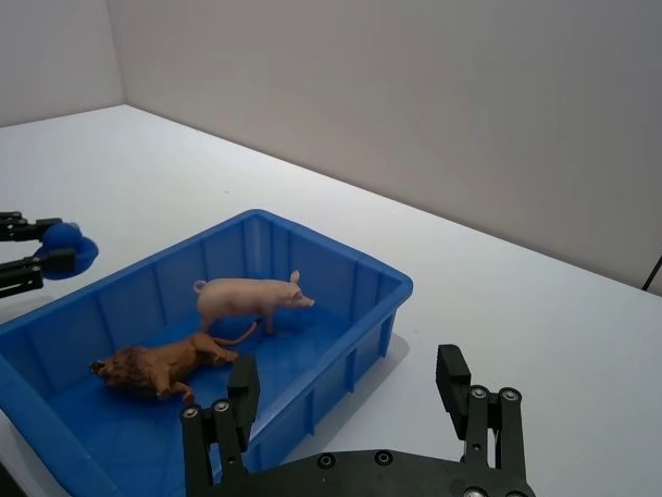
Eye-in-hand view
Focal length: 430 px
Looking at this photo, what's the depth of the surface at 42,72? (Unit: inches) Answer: 29.5 inches
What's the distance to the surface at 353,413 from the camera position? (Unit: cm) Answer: 30.7 centimetres
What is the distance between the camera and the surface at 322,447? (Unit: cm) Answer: 28.4 centimetres
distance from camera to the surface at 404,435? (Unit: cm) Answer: 29.5 centimetres
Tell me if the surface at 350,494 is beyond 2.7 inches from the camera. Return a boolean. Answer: true
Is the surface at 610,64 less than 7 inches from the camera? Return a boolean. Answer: false
